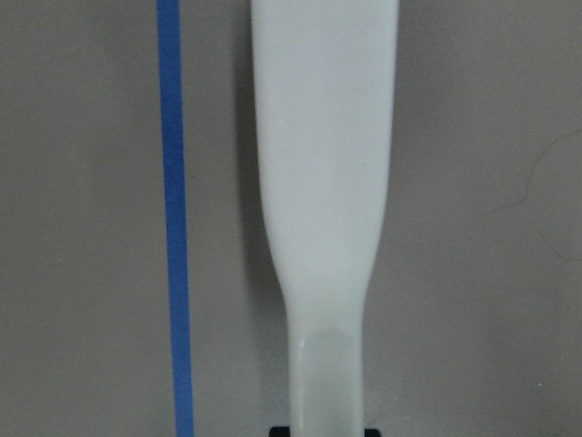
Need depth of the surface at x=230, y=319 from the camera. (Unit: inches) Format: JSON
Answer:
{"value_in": 9.0}
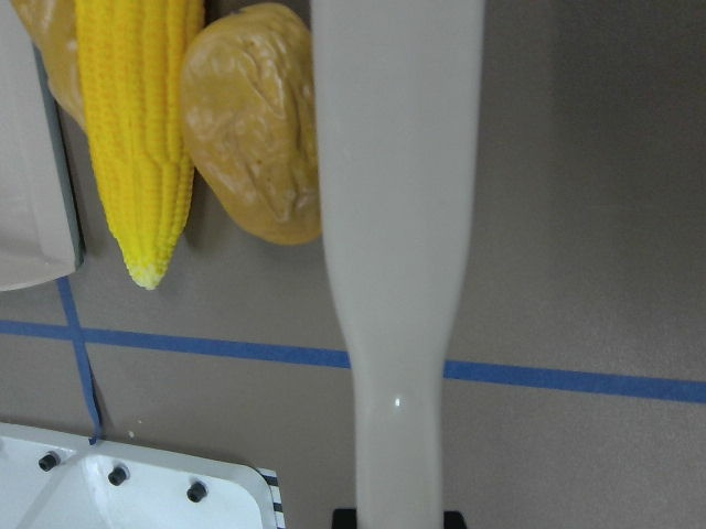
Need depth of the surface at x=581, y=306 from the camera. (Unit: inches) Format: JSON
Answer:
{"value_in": 8.5}
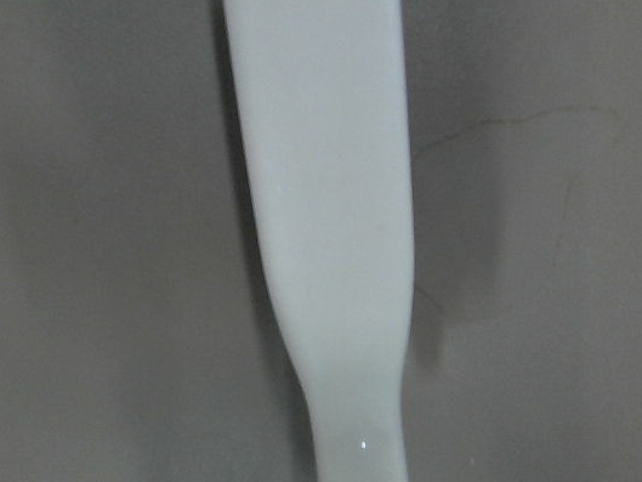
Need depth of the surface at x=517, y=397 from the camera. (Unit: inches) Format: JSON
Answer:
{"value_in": 8.3}
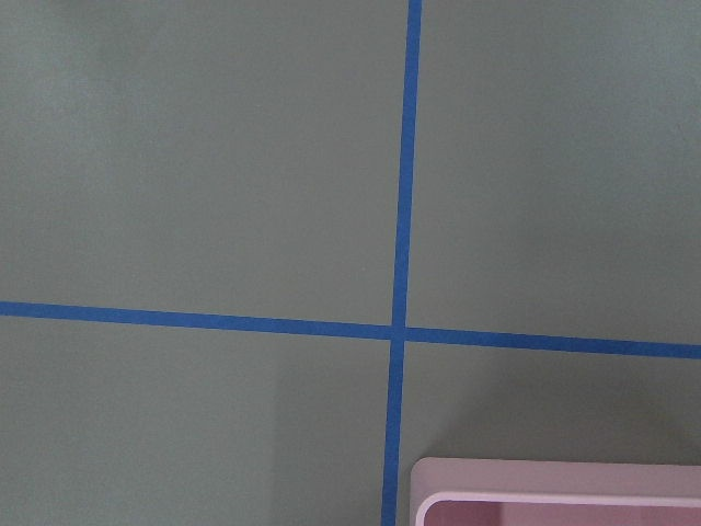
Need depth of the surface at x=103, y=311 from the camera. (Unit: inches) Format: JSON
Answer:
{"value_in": 14.2}
